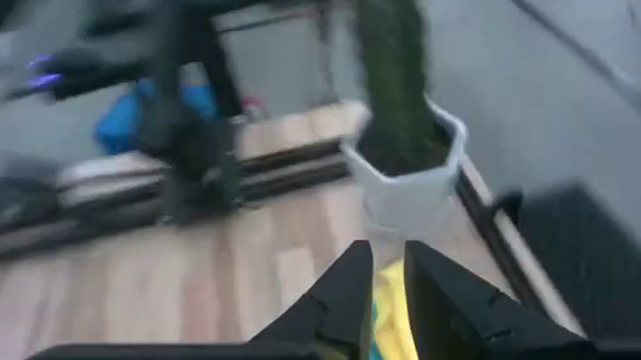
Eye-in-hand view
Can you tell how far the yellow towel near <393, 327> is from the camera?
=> 38.0 centimetres.
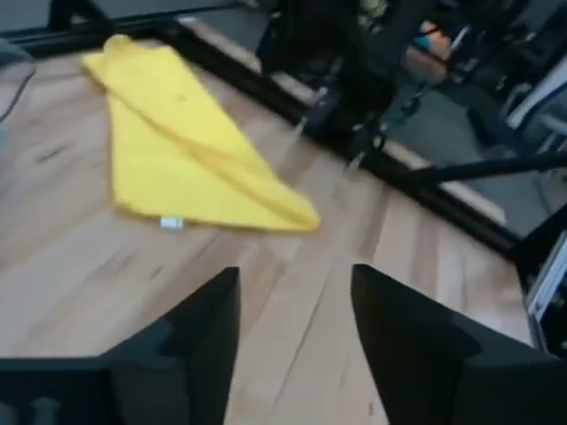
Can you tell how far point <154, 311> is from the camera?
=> 29.8 centimetres.
